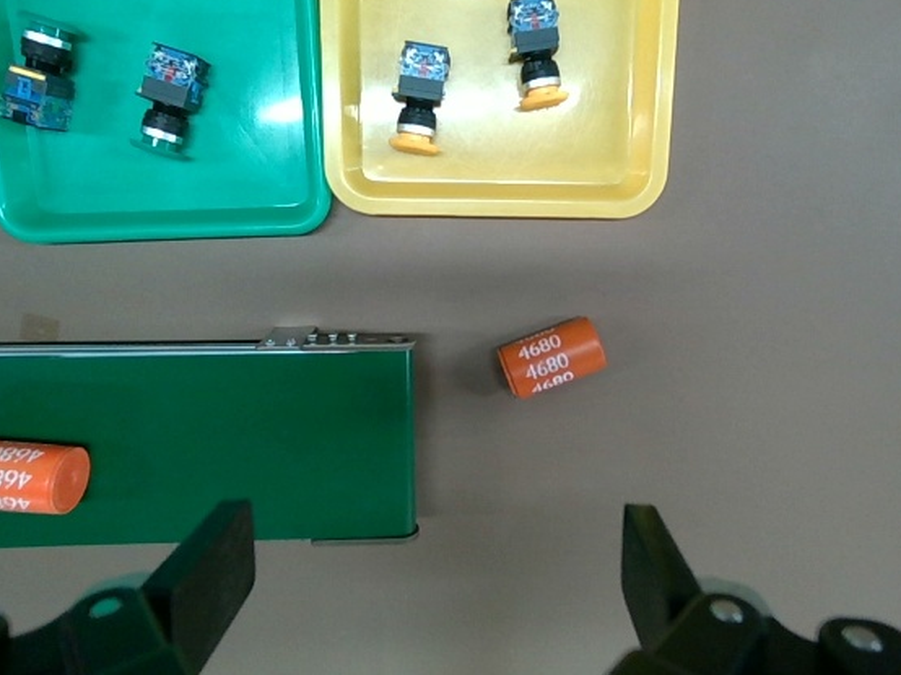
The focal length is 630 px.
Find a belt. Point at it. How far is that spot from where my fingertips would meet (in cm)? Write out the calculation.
Where the fingertips would meet: pixel (444, 519), depth ≈ 16.4 cm
Belt: pixel (189, 444), depth ≈ 46.3 cm
Forward = object depth − fingertip depth = 46.3 − 16.4 = 29.9 cm
Right of the fingertips ≈ -20.8 cm
Down from the fingertips ≈ 5.5 cm
Total distance = √(forward² + right² + down²) = √(29.9² + (-20.8)² + 5.5²) = 36.8 cm
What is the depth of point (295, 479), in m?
0.47
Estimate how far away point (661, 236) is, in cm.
52.7
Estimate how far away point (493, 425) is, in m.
0.55
